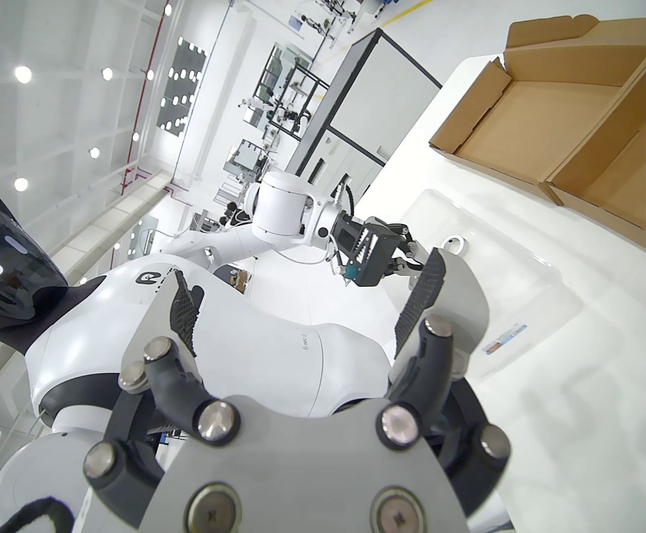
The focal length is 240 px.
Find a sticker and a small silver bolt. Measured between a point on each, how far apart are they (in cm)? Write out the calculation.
Sticker: pixel (510, 333), depth ~ 33.4 cm
Small silver bolt: pixel (99, 460), depth ~ 5.7 cm
Gap in the image plane ~ 35.2 cm
Depth gap = 33.4 - 5.7 = 27.7 cm
Straight-line distance = sqrt(gap in the image plane**2 + depth gap**2) = sqrt(35.2**2 + 27.7**2) = 44.8 cm
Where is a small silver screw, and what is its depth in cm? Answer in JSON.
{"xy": [216, 421], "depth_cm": 5.3}
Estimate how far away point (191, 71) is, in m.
4.31
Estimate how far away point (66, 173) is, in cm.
369.5
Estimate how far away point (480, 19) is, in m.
1.67
